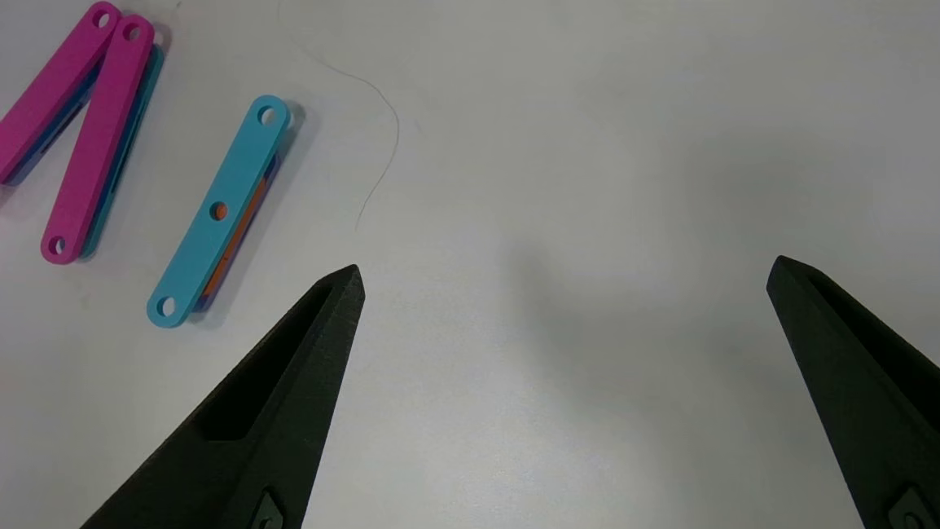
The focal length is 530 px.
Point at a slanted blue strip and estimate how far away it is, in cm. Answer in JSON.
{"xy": [255, 145], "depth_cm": 24.5}
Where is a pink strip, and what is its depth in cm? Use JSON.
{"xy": [128, 50], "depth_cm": 26.1}
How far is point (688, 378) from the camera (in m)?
0.218
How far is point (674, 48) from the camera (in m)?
0.236
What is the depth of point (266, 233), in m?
0.253
